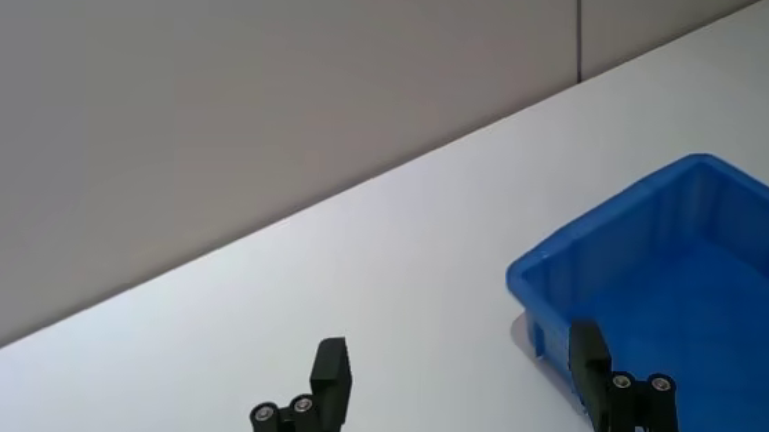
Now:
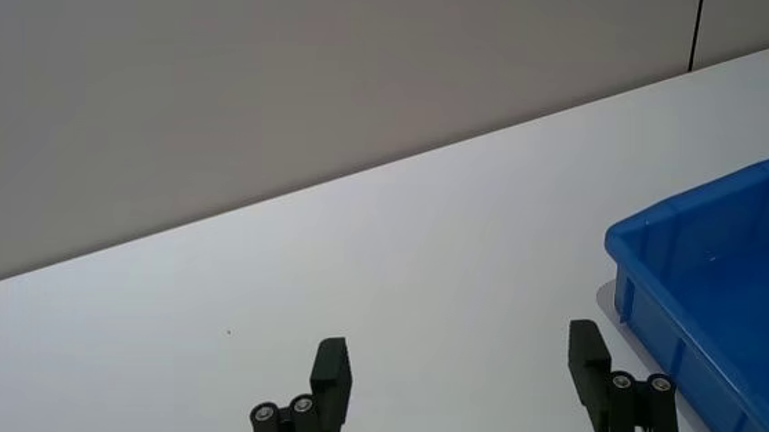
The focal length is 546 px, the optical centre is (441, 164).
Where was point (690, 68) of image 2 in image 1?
[580, 78]
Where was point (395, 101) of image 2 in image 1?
[284, 154]
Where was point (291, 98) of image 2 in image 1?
[168, 167]
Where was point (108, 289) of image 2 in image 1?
out of view
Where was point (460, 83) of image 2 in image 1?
[351, 126]
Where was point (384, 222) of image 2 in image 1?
[286, 285]
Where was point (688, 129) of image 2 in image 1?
[582, 143]
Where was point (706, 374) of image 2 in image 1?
hidden
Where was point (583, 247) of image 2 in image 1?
[492, 282]
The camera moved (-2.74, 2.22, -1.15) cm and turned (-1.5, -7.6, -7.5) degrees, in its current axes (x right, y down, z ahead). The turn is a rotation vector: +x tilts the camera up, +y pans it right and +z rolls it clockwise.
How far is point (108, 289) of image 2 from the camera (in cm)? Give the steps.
Same point in image 1: out of view, so can't triangulate
Depth ≈ 41.7 cm
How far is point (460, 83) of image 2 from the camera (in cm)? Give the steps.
Same point in image 1: (351, 126)
Lens distortion: small
Corrected for the turn = (351, 126) rotated by (1.5, 7.6, 7.5) degrees = (430, 106)
Disparity in x = 430 − 460 = -30 px
Pixels from centre = 430 − 441 = -11 px
Depth = (focal length × move right − pixels from centre × move ahead) ÷ disparity = (546 × (-2.74) − (-11) × (-1.15)) ÷ (-30) = (-1496.04 − 12.65) ÷ (-30) = -1508.69 ÷ (-30) = 50.3 cm
